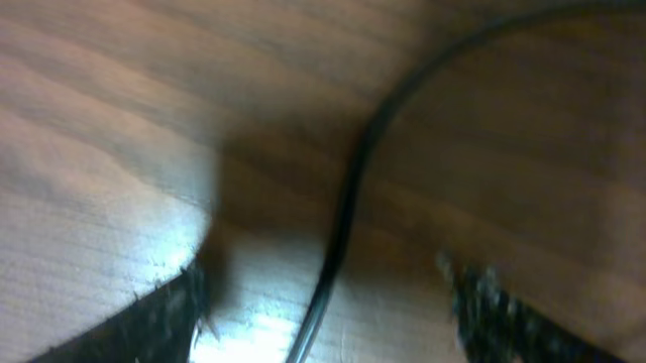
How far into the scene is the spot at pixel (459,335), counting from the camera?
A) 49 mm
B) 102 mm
B) 102 mm
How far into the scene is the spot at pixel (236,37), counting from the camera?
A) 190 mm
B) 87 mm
B) 87 mm
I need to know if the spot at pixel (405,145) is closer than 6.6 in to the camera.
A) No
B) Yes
B) Yes
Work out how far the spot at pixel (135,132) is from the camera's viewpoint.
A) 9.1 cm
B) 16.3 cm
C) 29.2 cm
A) 9.1 cm
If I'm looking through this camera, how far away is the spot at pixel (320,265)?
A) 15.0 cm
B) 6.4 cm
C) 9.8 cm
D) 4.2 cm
C) 9.8 cm
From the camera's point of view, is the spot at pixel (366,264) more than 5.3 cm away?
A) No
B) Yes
B) Yes
